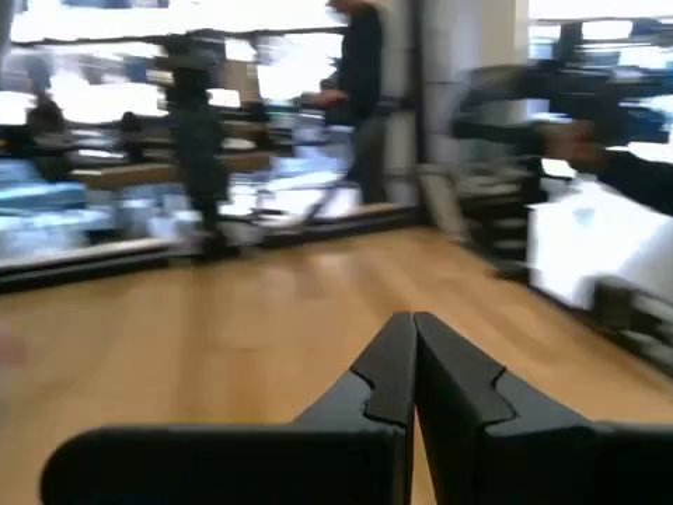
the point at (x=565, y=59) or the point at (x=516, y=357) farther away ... point at (x=565, y=59)
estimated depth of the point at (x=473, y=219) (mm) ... 838
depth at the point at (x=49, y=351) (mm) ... 507
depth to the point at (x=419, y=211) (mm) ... 798
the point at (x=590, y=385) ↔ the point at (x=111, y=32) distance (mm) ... 3591
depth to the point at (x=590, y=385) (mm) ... 357
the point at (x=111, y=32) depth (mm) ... 3116
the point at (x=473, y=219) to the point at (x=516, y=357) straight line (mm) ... 469
